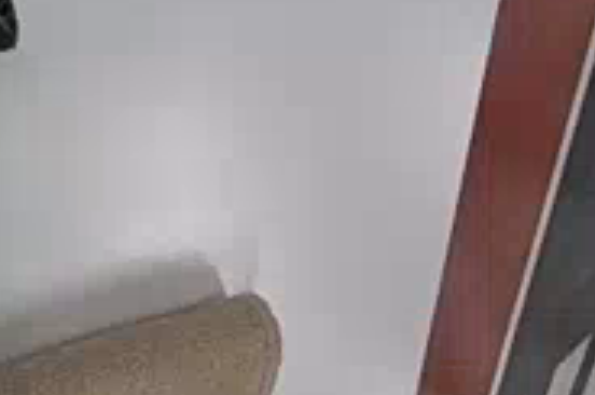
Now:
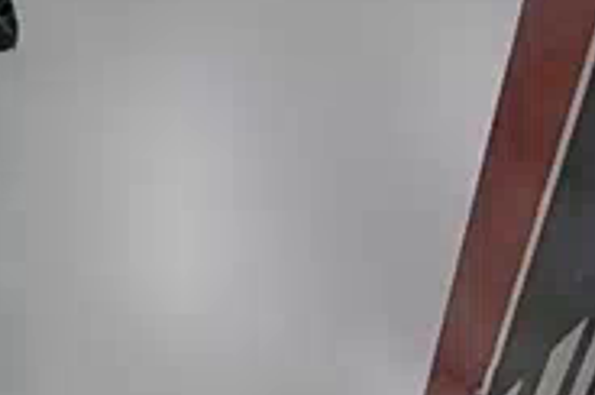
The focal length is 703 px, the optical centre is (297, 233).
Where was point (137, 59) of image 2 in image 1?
[118, 90]
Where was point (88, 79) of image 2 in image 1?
[72, 108]
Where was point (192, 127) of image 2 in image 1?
[172, 152]
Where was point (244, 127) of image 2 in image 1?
[222, 151]
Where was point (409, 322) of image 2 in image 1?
[394, 336]
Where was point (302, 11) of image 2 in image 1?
[275, 41]
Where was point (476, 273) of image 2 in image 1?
[477, 291]
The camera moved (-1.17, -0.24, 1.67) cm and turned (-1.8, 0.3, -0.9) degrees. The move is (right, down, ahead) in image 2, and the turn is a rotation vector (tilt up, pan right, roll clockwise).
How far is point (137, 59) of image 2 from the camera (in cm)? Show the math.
Match in image 1: (118, 90)
Lens distortion: small
Corrected for the turn = (118, 90) rotated by (1.8, -0.3, 0.9) degrees = (115, 64)
Shift in x = 115 - 137 = -22 px
Pixels from centre = 115 - 297 = -182 px
Depth = (focal length * move right - pixels from centre * move ahead) / shift = (703 * (-1.17) - (-182) * 1.67) / (-22) = (-822.51 - (-303.94)) / (-22) = -518.57 / (-22) = 23.6 cm
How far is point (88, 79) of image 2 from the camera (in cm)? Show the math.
Match in image 1: (72, 108)
Lens distortion: small
Corrected for the turn = (72, 108) rotated by (1.8, -0.3, 0.9) degrees = (69, 81)
Shift in x = 69 - 88 = -19 px
Pixels from centre = 69 - 297 = -228 px
Depth = (focal length * move right - pixels from centre * move ahead) / shift = (703 * (-1.17) - (-228) * 1.67) / (-19) = (-822.51 - (-380.76)) / (-19) = -441.75 / (-19) = 23.2 cm
